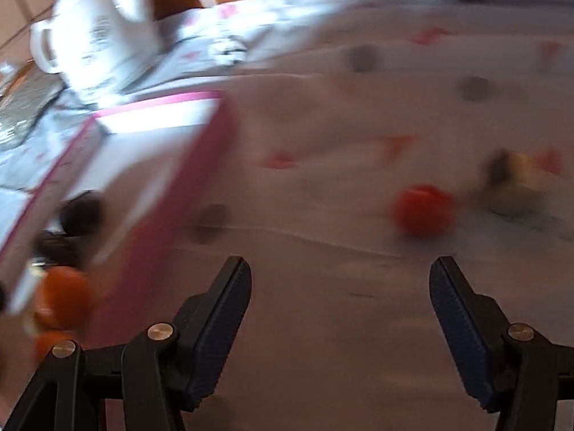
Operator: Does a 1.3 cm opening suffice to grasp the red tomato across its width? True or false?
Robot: false
